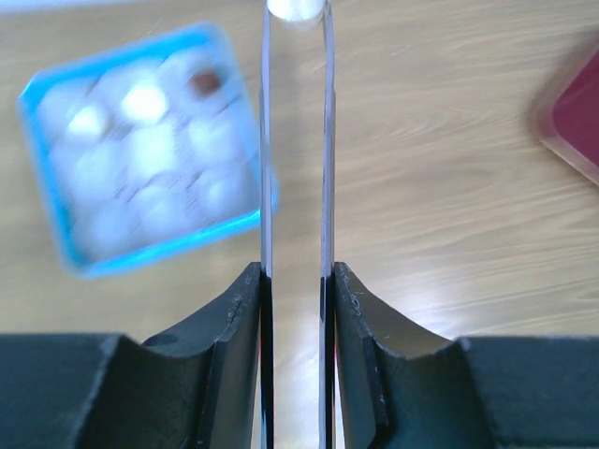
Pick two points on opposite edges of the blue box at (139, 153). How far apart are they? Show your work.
Real size ≈ 21.2 cm
Opposite edges: (40, 184), (254, 119)
Size in the image = sqrt((254 - 40)^2 + (184 - 119)^2) = 224 px
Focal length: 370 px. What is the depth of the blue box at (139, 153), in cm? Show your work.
Depth = focal length * real size / size in the image = 370 * 21.2 / 224 = 35.0 cm
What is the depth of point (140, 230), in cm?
35.5
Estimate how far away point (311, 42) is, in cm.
39.1
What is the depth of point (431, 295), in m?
0.37
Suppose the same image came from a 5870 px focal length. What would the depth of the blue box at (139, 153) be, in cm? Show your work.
Depth = focal length * real size / size in the image = 5870 * 21.2 / 224 = 555.6 cm
